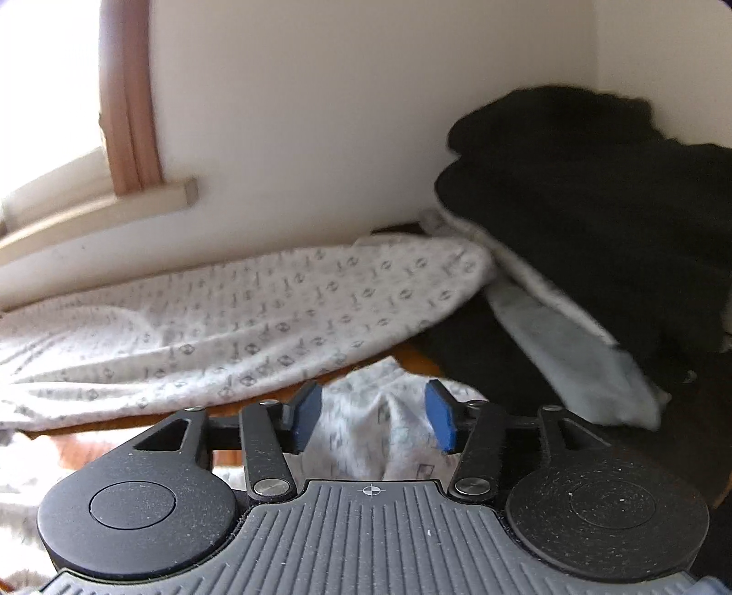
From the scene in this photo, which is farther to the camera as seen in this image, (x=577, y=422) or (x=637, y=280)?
(x=637, y=280)

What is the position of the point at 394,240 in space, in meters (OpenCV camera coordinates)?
(0.029, -0.068, 0.346)

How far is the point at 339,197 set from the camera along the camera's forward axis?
40.4cm

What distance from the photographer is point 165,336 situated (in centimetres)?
28.5

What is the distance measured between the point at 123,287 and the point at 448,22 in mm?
520

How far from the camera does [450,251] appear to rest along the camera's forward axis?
291 millimetres

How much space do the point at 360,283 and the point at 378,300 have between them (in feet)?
0.101

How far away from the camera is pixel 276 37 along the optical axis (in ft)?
0.928

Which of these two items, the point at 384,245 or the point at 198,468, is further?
the point at 384,245

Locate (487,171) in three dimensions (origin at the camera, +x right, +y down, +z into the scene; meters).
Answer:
(0.115, -0.129, 0.296)

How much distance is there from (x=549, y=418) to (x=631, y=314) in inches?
5.13

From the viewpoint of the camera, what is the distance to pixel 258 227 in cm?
40.0

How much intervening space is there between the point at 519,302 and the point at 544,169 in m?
0.106

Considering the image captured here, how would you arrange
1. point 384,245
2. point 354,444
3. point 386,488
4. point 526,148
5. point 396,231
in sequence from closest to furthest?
point 386,488
point 354,444
point 526,148
point 384,245
point 396,231

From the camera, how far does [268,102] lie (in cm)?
32.3

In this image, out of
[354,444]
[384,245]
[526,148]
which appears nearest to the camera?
[354,444]

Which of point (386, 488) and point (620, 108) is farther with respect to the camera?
point (620, 108)

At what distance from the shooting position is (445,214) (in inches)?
15.68

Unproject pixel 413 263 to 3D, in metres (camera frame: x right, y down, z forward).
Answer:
(0.042, -0.040, 0.305)

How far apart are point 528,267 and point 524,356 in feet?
0.266

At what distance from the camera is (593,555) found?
0.117 feet

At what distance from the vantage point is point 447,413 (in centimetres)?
9.6

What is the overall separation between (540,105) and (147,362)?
44.9 cm
